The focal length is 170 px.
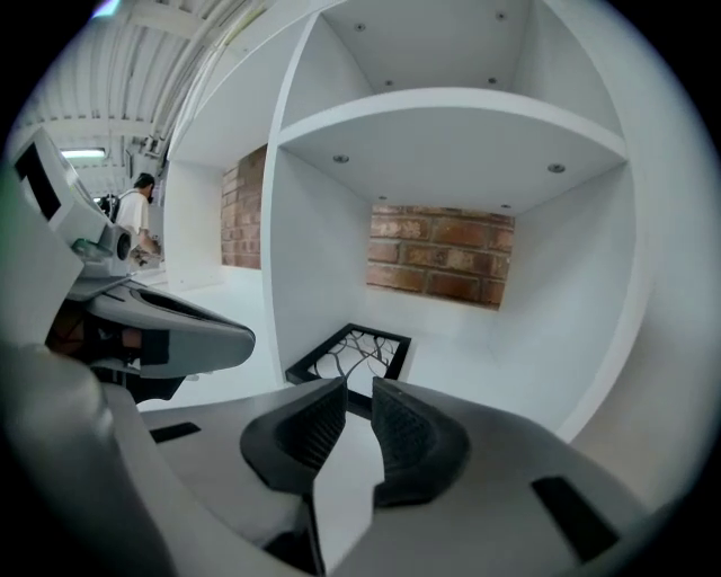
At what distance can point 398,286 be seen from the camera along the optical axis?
0.565 meters

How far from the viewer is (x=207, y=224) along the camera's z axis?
0.767m

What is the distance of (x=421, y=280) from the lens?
534 millimetres

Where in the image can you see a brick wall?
(441, 254)

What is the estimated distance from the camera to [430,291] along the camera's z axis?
0.532m

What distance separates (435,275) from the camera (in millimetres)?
515

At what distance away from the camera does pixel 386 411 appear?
0.269 feet

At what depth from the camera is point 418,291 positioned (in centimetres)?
54.6

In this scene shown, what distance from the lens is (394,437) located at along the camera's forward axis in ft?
0.237
